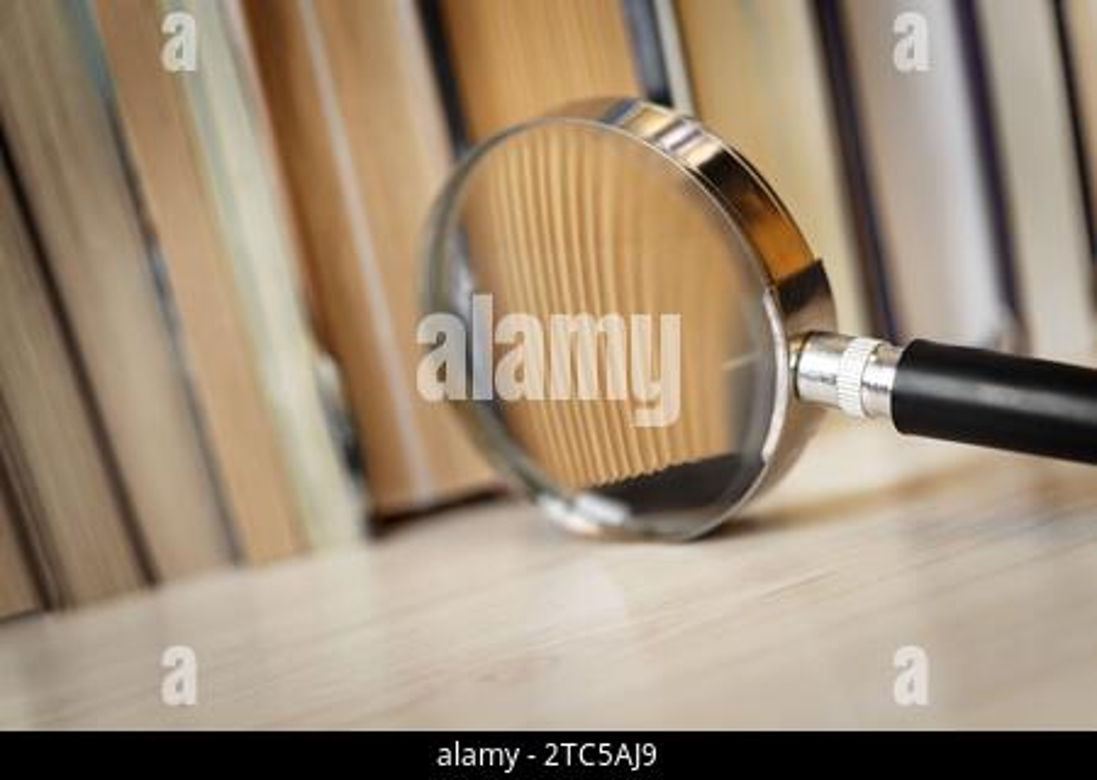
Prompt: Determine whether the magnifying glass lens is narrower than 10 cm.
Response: yes

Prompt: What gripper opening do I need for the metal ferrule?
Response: 1.2 cm

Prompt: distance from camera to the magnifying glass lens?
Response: 33.9 cm

